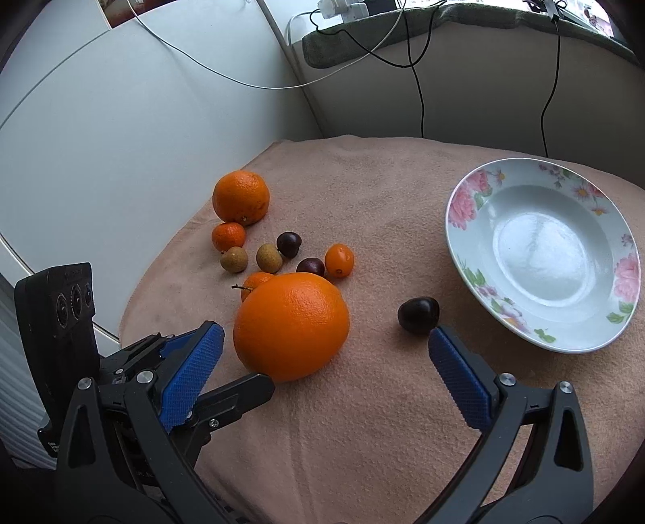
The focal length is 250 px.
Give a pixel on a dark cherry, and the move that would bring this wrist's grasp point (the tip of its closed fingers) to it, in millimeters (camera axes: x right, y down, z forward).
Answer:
(418, 315), offset (55, 0, 8)

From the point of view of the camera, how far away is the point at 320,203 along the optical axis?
0.923 feet

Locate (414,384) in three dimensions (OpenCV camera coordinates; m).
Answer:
(0.054, 0.077, 0.126)

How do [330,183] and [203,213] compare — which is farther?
[203,213]

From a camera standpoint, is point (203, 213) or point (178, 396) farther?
point (203, 213)

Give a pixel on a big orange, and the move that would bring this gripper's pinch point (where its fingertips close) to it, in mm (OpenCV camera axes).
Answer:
(290,327), offset (-19, 2, -2)

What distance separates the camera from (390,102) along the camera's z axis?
0.394 meters

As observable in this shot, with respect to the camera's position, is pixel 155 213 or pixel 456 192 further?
pixel 155 213

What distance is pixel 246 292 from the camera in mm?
191

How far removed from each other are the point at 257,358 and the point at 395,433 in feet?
0.302

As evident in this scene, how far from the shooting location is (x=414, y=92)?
351mm

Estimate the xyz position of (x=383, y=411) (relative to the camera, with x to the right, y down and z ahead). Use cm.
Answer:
(3.5, 9.3, 12.3)

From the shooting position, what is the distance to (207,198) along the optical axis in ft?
1.281

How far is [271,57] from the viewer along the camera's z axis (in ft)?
1.293

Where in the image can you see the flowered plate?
(544,250)

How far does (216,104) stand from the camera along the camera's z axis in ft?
1.136

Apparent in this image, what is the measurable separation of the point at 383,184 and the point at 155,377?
0.844ft

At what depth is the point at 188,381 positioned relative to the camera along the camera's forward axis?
71 mm

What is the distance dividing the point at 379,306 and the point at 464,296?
0.206 ft

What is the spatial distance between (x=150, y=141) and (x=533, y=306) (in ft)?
1.563
